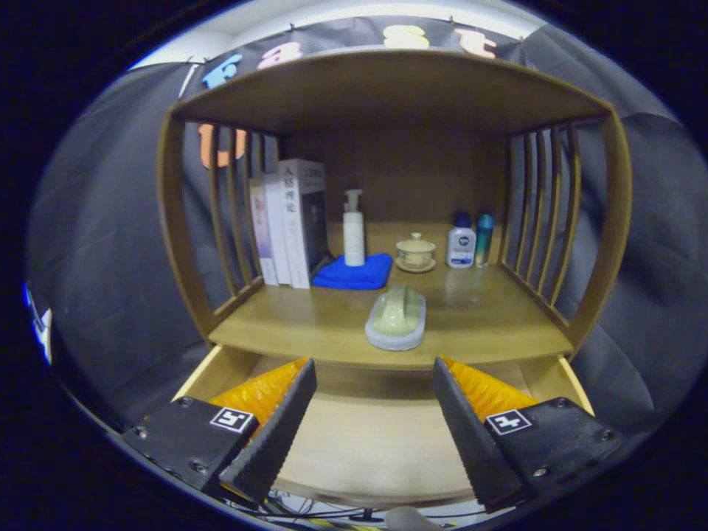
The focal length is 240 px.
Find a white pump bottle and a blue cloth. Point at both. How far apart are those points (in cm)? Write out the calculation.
White pump bottle: at (352, 216), depth: about 48.5 cm
Blue cloth: at (342, 277), depth: about 44.1 cm
Offset across the image: about 14.5 cm
Depth offset = 48.5 - 44.1 = 4.4 cm
Straight-line distance = sqrt(offset across the image^2 + depth offset^2) = sqrt(14.5^2 + 4.4^2) = 15.2 cm
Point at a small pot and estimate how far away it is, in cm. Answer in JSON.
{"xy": [414, 248], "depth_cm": 47.7}
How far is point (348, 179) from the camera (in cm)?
49.2
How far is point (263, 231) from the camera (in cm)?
39.5
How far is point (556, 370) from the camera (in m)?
0.231
